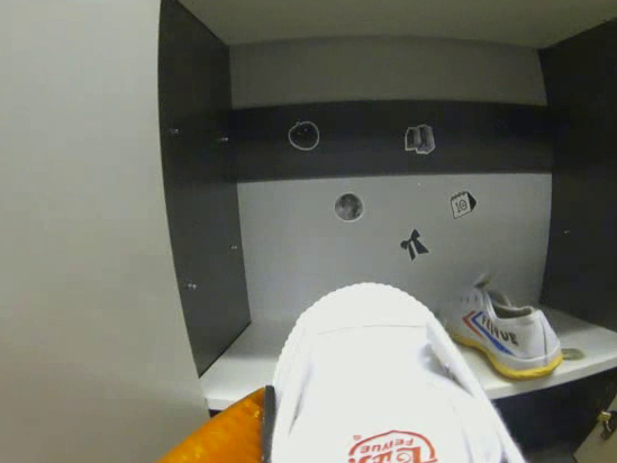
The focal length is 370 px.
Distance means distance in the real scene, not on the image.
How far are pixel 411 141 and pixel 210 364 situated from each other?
415mm

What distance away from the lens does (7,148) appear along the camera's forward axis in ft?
0.33

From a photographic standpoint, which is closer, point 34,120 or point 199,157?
point 34,120

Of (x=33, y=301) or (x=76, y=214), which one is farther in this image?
(x=76, y=214)

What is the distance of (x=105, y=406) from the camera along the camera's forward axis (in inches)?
5.88

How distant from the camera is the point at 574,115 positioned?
36.9 centimetres

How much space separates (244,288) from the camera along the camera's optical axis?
1.714 feet

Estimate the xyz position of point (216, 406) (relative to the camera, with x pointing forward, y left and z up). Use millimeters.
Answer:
(288, 84, -183)

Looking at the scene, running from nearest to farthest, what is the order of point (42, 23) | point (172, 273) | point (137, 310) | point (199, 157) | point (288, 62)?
point (42, 23)
point (137, 310)
point (172, 273)
point (199, 157)
point (288, 62)

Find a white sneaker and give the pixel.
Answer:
[384, 408]

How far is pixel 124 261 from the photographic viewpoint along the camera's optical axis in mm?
190

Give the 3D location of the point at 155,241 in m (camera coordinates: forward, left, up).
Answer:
(0.229, 0.104, -0.007)

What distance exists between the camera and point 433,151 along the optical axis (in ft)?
1.56

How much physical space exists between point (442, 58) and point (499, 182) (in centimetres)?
22.3

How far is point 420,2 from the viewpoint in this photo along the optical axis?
0.32 metres

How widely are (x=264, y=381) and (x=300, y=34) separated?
19.32 inches

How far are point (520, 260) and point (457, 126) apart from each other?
0.850ft

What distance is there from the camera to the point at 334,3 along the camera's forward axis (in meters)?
0.33
